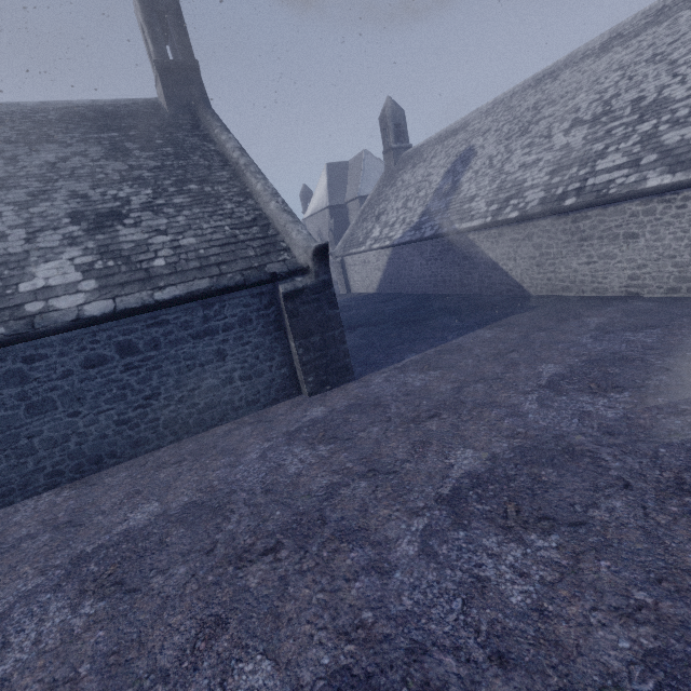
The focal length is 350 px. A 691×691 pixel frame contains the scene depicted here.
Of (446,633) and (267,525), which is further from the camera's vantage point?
(267,525)

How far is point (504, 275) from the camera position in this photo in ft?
45.3

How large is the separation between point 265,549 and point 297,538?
38 cm

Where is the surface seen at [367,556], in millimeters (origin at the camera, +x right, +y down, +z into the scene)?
(227, 2166, 3545)

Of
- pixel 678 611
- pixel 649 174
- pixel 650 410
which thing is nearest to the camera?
pixel 678 611

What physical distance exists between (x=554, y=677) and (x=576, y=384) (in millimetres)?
4702

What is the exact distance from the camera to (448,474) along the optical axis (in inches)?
176

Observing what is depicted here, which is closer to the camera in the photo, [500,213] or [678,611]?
[678,611]

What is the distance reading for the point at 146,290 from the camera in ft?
21.8

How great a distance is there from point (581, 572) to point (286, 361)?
6277 mm

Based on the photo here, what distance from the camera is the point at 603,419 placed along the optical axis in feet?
16.0

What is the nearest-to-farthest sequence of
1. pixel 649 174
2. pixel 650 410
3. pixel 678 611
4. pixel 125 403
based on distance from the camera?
pixel 678 611, pixel 650 410, pixel 125 403, pixel 649 174

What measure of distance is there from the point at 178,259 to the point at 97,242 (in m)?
1.71

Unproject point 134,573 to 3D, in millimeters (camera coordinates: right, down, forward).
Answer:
(-2444, 2644, 4000)

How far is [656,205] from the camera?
902 cm

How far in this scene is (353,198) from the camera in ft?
107

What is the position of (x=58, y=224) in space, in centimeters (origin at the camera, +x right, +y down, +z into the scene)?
(-612, -259, 737)

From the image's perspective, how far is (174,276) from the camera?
22.9ft

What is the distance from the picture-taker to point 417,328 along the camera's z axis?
11.8m

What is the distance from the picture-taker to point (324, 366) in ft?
26.2

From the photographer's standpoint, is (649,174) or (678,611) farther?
(649,174)

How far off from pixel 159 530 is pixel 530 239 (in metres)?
13.5

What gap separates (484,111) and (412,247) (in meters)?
8.75
